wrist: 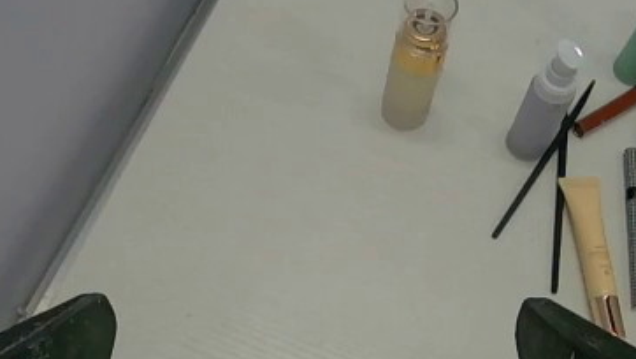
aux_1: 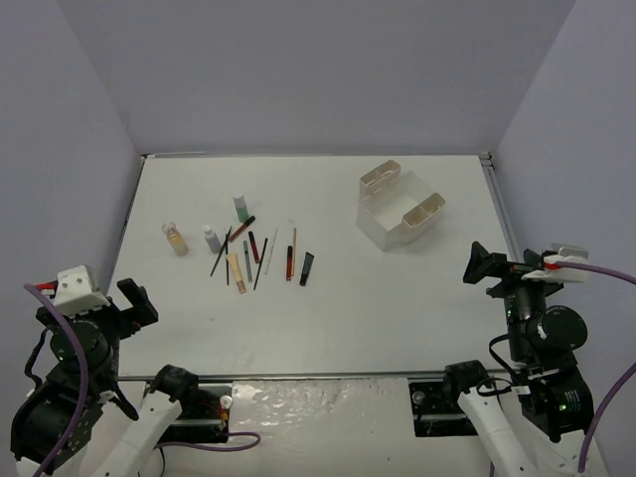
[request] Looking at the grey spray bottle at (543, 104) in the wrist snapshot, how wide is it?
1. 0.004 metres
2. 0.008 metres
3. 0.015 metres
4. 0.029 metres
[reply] 4
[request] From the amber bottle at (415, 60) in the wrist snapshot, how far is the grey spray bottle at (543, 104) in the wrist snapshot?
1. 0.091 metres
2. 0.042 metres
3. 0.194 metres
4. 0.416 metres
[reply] 1
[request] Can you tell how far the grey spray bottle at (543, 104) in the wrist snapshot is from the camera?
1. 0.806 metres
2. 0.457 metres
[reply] 2
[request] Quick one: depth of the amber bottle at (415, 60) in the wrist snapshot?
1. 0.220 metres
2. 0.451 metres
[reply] 2
